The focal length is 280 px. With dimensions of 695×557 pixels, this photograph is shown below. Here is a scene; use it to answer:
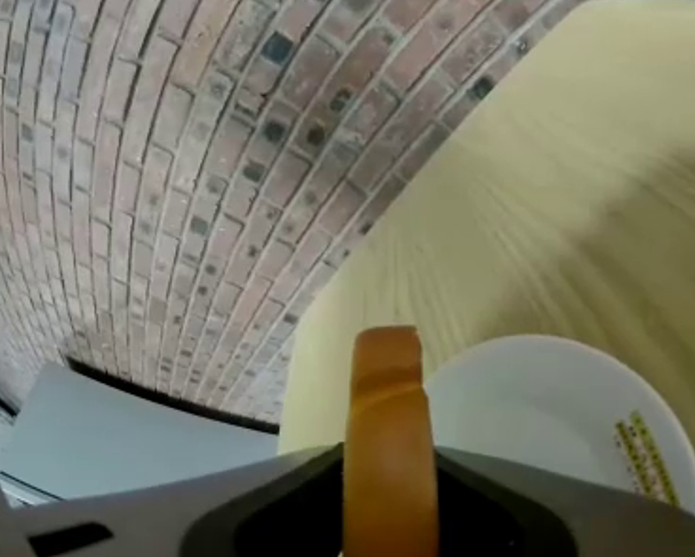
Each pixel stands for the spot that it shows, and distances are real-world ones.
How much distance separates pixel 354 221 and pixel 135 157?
474 mm

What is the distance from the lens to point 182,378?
1089 millimetres

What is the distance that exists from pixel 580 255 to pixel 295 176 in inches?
20.36

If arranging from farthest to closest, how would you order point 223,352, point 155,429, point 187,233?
point 155,429, point 223,352, point 187,233

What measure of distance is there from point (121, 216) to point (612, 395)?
83.8 cm

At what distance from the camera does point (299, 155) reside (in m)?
0.52

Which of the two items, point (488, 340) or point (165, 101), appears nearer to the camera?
point (488, 340)

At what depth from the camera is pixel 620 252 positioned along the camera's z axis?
0.09 metres

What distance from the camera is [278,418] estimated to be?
135.0 centimetres

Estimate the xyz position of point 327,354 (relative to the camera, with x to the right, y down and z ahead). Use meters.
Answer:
(-0.025, 0.092, 0.342)

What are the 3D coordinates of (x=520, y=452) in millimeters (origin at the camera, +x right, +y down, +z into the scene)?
(70, 71, 91)

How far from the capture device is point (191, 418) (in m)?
1.18

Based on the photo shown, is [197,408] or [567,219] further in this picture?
[197,408]

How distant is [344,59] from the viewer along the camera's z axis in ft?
1.35

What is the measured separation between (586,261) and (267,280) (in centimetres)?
69.2

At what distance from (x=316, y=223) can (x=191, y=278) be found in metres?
0.38

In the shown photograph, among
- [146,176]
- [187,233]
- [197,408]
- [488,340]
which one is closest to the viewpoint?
[488,340]

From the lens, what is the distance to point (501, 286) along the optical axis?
0.497 ft

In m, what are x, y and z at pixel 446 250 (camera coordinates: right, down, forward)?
(0.077, -0.023, 0.217)

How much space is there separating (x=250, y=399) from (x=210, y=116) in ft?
3.68

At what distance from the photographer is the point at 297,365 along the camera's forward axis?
43.0 cm

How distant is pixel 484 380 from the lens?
0.12 m

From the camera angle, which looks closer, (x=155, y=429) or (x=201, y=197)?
(x=201, y=197)
